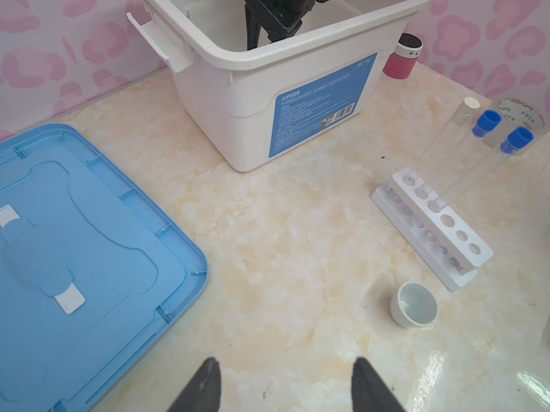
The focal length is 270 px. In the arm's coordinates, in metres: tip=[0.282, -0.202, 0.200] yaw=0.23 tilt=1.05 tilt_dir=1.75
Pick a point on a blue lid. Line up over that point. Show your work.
Blue lid: pixel (490, 119)
Where the gripper would land: (261, 396)
Gap right in the image ≈ 0.191 m
Gap up in the image ≈ 0.189 m
Image right, in the arm's axes = (cos(yaw), sin(yaw)) = (cos(0.23), sin(0.23)) = (0.974, 0.228)
Image up, in the arm's axes = (-sin(yaw), cos(yaw)) = (-0.228, 0.974)
Move = gap right × image right + gap up × image up = 0.191 × (0.974, 0.228) + 0.189 × (-0.228, 0.974) = (0.143, 0.228) m
New position = tip + move = (0.282, -0.202) + (0.143, 0.228) = (0.425, 0.026) m
Length of the move = √(0.143² + 0.228²) = 0.269 m
Lined up before moving (within 0.02 m)? 0.269 ≥ 0.02, so no
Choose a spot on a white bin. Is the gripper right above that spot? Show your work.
White bin: pixel (263, 97)
Where the gripper would land: (261, 396)
Gap right in the image ≈ -0.012 m
Gap up in the image ≈ 0.251 m
Image right, in the arm's axes = (cos(yaw), sin(yaw)) = (cos(0.23), sin(0.23)) = (0.974, 0.228)
Image up, in the arm's axes = (-sin(yaw), cos(yaw)) = (-0.228, 0.974)
Move = gap right × image right + gap up × image up = -0.012 × (0.974, 0.228) + 0.251 × (-0.228, 0.974) = (-0.069, 0.242) m
New position = tip + move = (0.282, -0.202) + (-0.069, 0.242) = (0.213, 0.040) m
Length of the move = √((-0.069)² + 0.242²) = 0.252 m
Lined up (within 0.02 m)? 0.252 ≥ 0.02, so no
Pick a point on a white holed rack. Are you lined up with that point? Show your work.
White holed rack: pixel (440, 236)
Where the gripper would land: (261, 396)
Gap right in the image ≈ 0.205 m
Gap up in the image ≈ 0.149 m
Image right, in the arm's axes = (cos(yaw), sin(yaw)) = (cos(0.23), sin(0.23)) = (0.974, 0.228)
Image up, in the arm's axes = (-sin(yaw), cos(yaw)) = (-0.228, 0.974)
Move = gap right × image right + gap up × image up = 0.205 × (0.974, 0.228) + 0.149 × (-0.228, 0.974) = (0.166, 0.192) m
New position = tip + move = (0.282, -0.202) + (0.166, 0.192) = (0.448, -0.010) m
Length of the move = √(0.166² + 0.192²) = 0.254 m
Lined up (within 0.02 m)? 0.254 ≥ 0.02, so no
